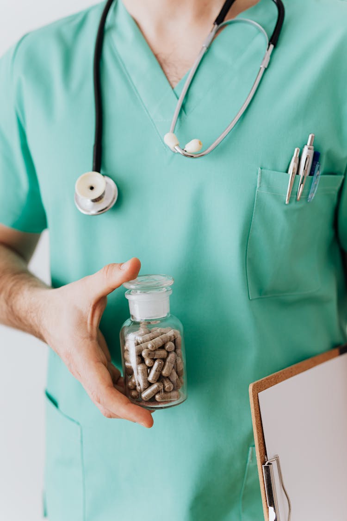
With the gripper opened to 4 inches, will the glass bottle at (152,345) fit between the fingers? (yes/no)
Yes.
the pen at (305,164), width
About 0.5 inches.
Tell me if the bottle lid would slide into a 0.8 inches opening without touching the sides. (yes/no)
No.
